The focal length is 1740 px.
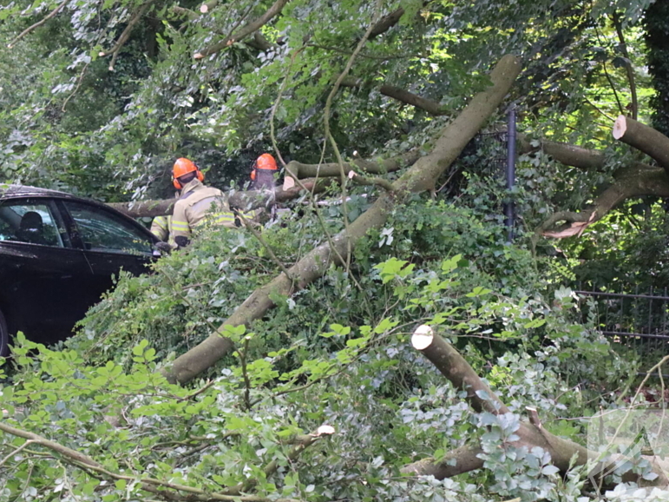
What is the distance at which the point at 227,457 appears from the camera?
6246mm

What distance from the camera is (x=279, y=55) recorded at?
14404 mm

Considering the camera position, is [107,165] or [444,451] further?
[107,165]

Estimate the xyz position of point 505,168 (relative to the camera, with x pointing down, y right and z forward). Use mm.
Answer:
(-689, 1420, 14449)

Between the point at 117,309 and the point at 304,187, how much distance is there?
69.6 inches

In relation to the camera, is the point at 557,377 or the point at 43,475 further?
the point at 557,377

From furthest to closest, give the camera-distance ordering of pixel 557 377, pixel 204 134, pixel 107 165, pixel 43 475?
pixel 107 165, pixel 204 134, pixel 557 377, pixel 43 475

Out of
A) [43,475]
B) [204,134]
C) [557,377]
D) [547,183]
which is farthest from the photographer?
[204,134]

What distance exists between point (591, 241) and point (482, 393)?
17300 mm

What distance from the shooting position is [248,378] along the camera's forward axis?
7.24m

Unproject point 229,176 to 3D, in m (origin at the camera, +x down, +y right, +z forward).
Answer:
(-1.01, -1.43, 23.70)

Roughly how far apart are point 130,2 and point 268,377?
760cm

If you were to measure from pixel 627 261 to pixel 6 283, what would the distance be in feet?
33.8

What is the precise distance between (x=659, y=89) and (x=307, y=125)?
19.7ft

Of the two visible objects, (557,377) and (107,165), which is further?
(107,165)

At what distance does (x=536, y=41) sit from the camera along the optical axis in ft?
58.1

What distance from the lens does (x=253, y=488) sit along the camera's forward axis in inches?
243

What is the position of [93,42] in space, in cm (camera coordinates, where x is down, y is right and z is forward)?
(-200, -232, 1676)

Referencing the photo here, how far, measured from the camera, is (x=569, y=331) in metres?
10.8

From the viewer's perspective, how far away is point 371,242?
1241 centimetres

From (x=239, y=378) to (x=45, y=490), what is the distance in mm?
1635

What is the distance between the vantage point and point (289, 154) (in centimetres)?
1915

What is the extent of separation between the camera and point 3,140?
75.1ft
